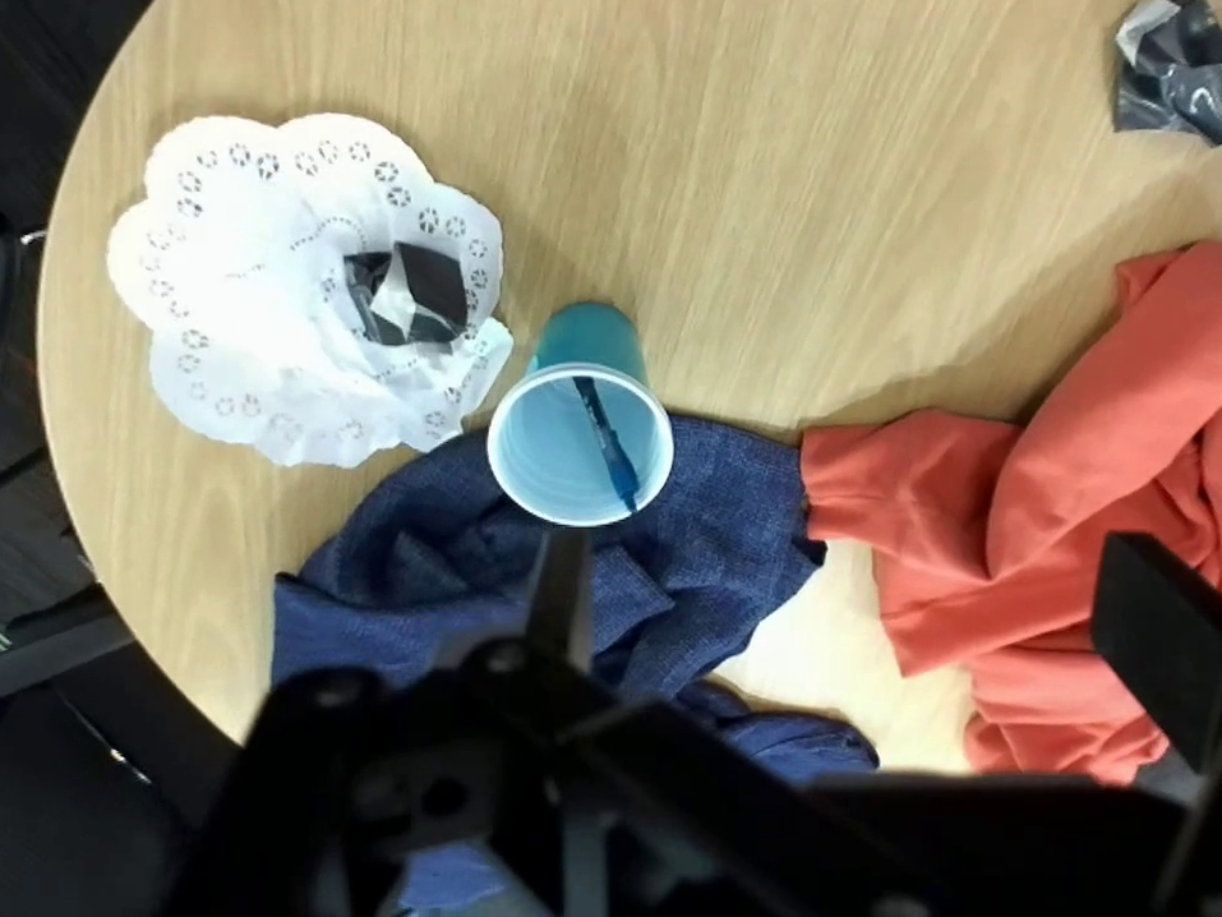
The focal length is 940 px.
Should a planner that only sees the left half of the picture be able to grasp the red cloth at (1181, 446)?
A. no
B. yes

A.

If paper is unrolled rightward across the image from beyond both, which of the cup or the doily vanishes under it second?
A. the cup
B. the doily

A.

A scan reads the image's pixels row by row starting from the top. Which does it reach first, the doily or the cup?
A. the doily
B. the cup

A.

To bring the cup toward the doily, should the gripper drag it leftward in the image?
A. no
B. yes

B.

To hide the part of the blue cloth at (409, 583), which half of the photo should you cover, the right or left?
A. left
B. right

A.

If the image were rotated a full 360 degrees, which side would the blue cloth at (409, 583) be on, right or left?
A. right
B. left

B.

